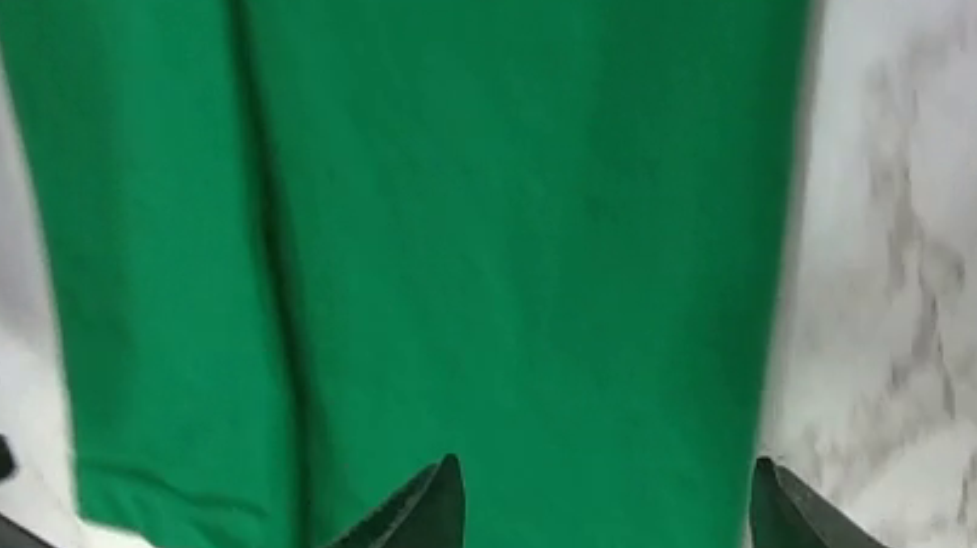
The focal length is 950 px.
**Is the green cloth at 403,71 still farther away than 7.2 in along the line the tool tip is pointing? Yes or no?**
No

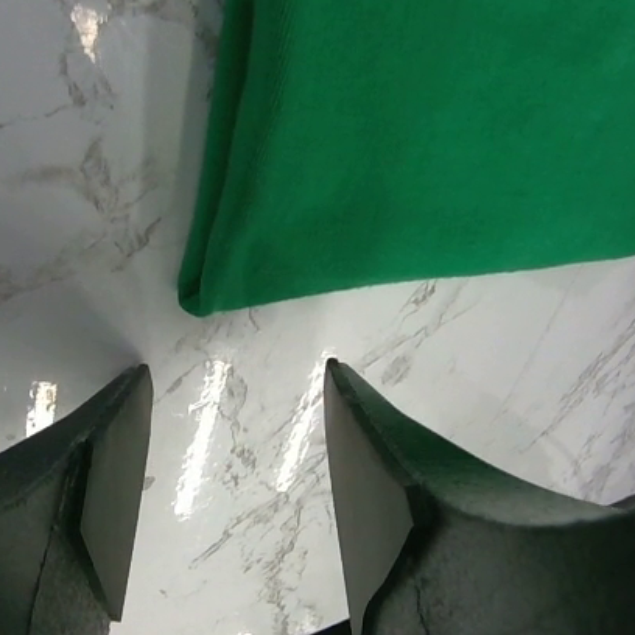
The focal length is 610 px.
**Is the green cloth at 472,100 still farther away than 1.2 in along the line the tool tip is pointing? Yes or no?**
Yes

